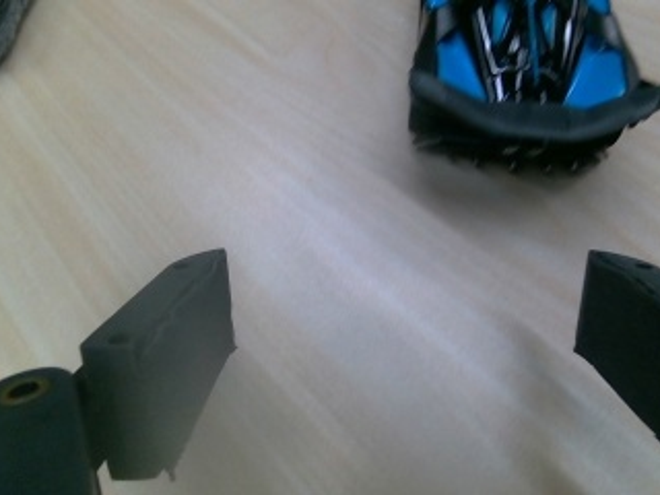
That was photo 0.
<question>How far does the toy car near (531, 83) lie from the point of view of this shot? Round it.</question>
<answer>Depth: 13 cm.</answer>
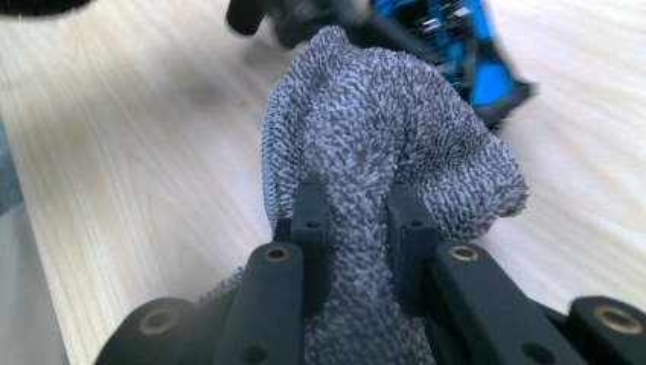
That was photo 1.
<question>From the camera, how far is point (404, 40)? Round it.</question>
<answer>Around 16 cm.</answer>
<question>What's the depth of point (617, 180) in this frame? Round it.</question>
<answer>15 cm from the camera.</answer>
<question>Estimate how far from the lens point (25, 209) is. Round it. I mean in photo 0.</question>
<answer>Looks like 16 cm.</answer>
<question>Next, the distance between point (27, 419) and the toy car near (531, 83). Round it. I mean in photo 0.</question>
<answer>About 14 cm apart.</answer>
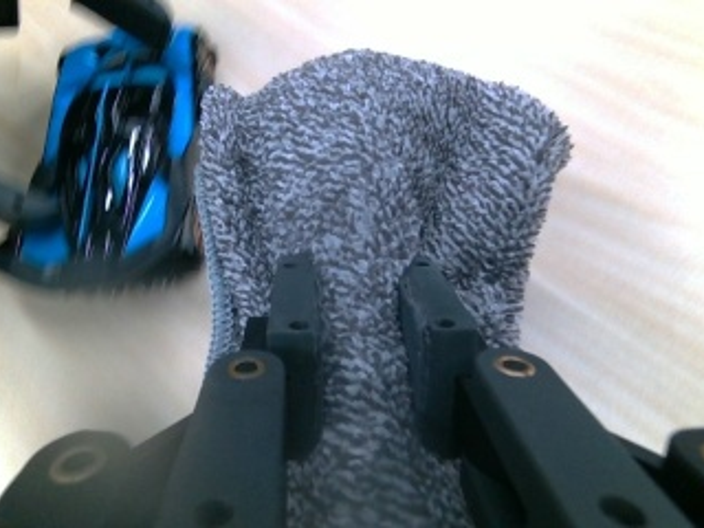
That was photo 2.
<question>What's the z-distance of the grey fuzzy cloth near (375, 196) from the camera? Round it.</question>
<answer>Estimated at 10 cm.</answer>
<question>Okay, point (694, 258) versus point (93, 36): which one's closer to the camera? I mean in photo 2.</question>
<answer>Point (694, 258) is the nearer one.</answer>
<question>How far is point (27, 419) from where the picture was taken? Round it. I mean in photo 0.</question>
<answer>Maybe 6 cm.</answer>
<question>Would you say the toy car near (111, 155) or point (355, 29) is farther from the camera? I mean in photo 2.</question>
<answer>Looks like point (355, 29).</answer>
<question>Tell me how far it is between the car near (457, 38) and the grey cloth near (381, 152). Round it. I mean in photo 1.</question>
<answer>I get 12 cm.</answer>
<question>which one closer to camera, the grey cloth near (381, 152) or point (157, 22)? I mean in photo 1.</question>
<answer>The grey cloth near (381, 152).</answer>
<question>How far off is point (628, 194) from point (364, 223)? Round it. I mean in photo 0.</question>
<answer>I'd say 8 cm.</answer>
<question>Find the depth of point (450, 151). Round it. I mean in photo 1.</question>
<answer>Close to 10 cm.</answer>
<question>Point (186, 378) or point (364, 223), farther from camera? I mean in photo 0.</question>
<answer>Point (364, 223) is further away.</answer>
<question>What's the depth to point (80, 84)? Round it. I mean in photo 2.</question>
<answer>Somewhere near 20 cm.</answer>
